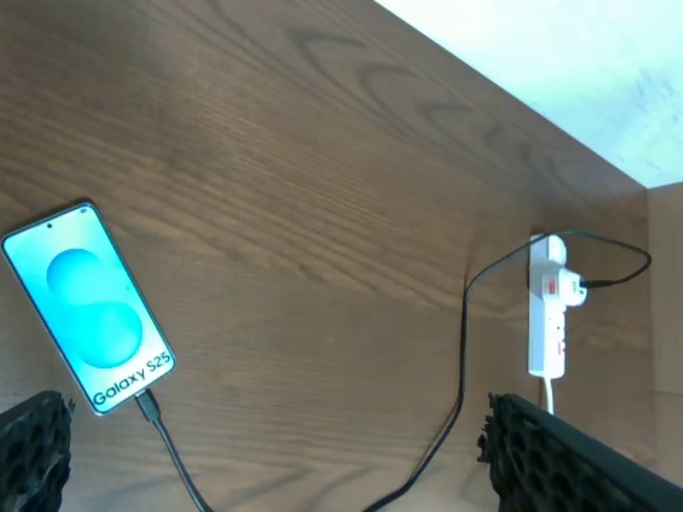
Should the end effector go left or right so it's aligned with the phone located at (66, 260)?
Answer: left
If the hand keeps moving straight where it points, how far until the fingertips are level with the phone (m)? Leave out the unit.
Answer: 0.225
